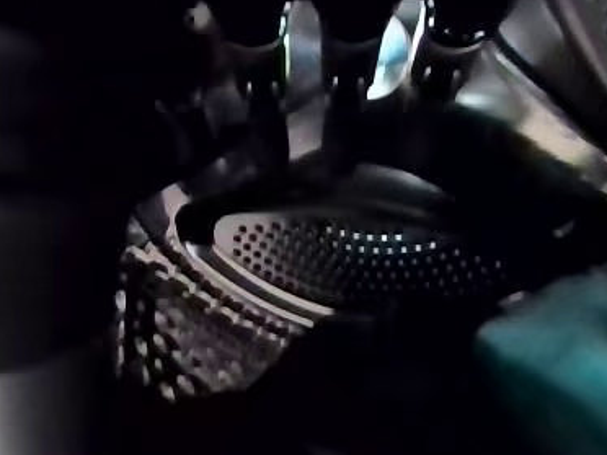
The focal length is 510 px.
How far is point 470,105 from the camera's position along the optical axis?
0.29 m

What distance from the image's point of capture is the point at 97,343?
0.09m

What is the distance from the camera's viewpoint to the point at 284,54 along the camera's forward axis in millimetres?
116

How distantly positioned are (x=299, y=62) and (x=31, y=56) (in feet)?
0.24

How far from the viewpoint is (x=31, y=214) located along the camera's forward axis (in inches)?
2.76

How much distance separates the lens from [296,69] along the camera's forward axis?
0.12 m

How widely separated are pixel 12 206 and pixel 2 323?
2.1cm

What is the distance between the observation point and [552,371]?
0.432 ft

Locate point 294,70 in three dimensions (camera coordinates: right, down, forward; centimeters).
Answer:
(-0.2, -3.7, 12.6)

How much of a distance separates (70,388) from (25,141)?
0.05 metres

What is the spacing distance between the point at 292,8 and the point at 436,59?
33mm

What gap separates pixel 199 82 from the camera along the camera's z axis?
91 millimetres

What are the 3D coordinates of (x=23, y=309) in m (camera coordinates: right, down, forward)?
(-0.041, 0.012, 0.078)

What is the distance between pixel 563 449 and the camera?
0.408ft

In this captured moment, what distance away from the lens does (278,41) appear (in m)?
0.11

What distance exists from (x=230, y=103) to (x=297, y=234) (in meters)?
0.35

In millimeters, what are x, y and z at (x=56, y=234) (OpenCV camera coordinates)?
(-34, 1, 74)
